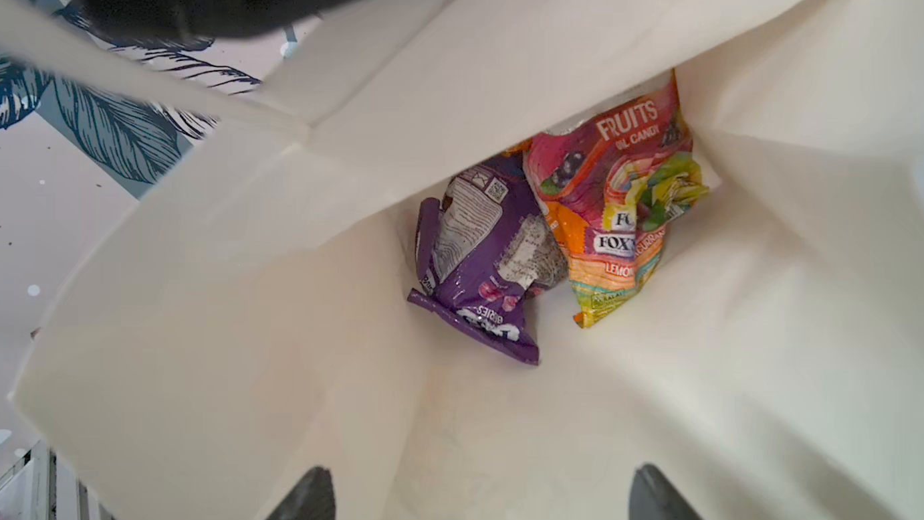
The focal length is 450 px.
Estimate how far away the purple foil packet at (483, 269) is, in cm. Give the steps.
Real span ≈ 10.7 cm
Edge pixels: (462, 331), (522, 156)
Span in the image = sqrt((522 - 462)^2 + (331 - 156)^2) = 185 px
Distance = focal length * real span / span in the image = 450 * 10.7 / 185 = 26.0 cm
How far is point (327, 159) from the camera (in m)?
0.096
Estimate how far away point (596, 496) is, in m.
0.220
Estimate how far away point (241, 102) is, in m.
0.079
